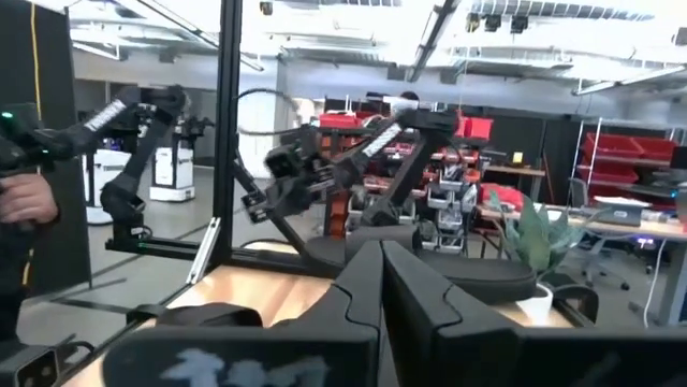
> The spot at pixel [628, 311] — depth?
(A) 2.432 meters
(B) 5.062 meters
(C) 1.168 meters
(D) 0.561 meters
(A)
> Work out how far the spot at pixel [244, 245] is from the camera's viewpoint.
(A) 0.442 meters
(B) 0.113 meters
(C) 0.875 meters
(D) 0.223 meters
(C)
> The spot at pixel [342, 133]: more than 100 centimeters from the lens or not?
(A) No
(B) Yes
(B)
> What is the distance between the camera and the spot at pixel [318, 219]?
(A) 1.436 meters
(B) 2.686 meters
(B)
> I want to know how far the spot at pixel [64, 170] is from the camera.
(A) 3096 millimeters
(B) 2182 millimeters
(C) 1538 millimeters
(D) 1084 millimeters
(B)
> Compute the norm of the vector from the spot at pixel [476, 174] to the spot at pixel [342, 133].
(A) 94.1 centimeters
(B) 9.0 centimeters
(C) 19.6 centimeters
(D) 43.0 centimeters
(A)
